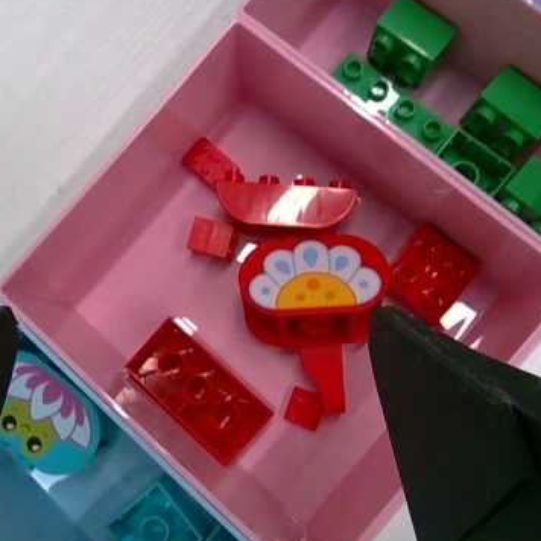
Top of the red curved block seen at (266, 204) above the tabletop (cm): 3.7
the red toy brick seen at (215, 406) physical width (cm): 3.2
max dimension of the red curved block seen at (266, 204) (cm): 5.8
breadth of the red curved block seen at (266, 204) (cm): 2.0
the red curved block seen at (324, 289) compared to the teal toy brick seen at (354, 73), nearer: red curved block
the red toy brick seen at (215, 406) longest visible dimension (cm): 6.3
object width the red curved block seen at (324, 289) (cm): 5.9
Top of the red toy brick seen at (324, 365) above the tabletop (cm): 2.0
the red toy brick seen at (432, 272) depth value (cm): 26.2
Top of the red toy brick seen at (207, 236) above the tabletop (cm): 2.1
